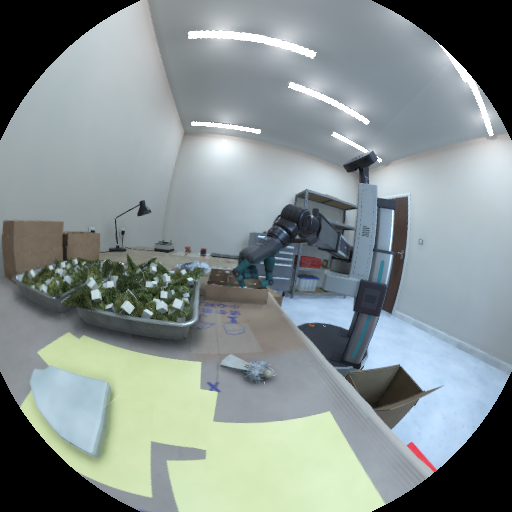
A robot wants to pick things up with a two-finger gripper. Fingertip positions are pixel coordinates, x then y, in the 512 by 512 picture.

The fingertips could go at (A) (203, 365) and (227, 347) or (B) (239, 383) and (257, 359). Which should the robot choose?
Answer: B

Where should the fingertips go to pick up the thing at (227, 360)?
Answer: [[236, 383], [257, 358]]

